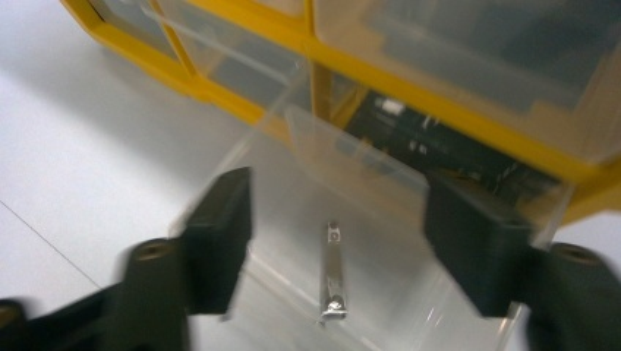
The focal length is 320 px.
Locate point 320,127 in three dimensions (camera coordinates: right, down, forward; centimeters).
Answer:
(0.5, -2.1, 14.5)

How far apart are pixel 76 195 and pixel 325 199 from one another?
19.3cm

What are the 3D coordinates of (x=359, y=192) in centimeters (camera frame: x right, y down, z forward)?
(3.3, 1.2, 21.5)

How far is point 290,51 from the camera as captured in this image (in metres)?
0.15

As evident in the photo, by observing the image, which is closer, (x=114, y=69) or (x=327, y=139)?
(x=327, y=139)

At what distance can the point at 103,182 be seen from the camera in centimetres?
24.9

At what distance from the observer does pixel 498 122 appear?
114 mm

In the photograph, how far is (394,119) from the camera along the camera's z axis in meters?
0.23

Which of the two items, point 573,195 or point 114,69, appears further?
point 114,69

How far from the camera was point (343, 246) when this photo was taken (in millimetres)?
218

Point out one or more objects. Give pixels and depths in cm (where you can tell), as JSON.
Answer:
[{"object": "clear plastic drawer", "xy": [308, 242]}, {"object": "small metal nail clipper", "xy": [333, 272], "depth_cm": 18.5}]

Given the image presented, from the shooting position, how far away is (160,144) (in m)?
0.26

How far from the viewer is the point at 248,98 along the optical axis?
0.24m

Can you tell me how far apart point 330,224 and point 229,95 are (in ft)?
0.41

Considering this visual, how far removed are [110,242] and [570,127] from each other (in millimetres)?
268

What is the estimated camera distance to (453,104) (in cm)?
12.0

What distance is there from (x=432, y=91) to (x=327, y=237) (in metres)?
0.12

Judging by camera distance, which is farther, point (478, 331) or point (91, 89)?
point (91, 89)
